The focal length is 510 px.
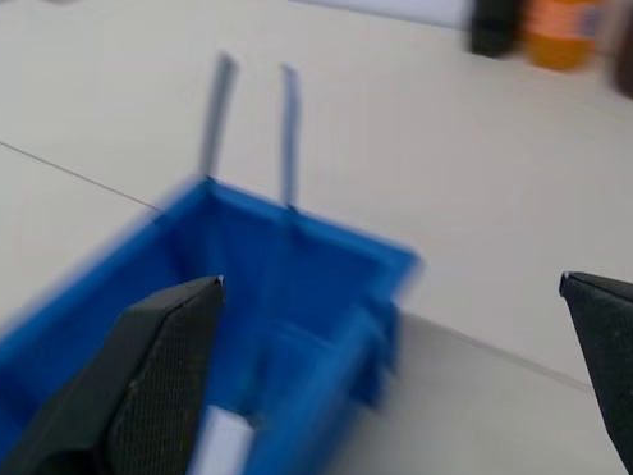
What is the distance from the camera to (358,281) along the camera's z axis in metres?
0.220

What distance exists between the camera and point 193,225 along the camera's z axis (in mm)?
243

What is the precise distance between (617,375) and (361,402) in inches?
6.61

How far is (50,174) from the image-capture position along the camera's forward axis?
42.8cm

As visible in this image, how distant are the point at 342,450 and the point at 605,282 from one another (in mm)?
169

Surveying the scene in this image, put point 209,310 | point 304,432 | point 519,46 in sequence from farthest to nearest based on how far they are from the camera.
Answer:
1. point 519,46
2. point 304,432
3. point 209,310

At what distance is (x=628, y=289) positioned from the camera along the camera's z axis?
80mm

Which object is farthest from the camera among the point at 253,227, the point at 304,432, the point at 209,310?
the point at 253,227

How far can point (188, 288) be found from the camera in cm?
9.1

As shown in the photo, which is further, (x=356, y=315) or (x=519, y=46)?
(x=519, y=46)

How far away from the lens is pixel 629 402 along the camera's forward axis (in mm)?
76

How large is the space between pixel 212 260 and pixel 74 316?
0.229 feet

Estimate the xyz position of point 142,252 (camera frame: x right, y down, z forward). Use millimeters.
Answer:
(-76, 7, 227)

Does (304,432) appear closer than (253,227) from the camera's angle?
Yes

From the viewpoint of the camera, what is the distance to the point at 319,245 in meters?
0.221

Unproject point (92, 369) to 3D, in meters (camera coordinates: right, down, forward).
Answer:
(-0.029, 0.017, 0.067)

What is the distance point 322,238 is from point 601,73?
0.424 m

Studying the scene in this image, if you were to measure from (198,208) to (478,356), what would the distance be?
156mm

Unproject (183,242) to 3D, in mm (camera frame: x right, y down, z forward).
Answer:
(-62, 2, 242)

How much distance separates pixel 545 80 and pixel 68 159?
17.61 inches

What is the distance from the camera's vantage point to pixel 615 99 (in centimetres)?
45.2

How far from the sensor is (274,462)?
157mm

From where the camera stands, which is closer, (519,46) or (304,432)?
(304,432)
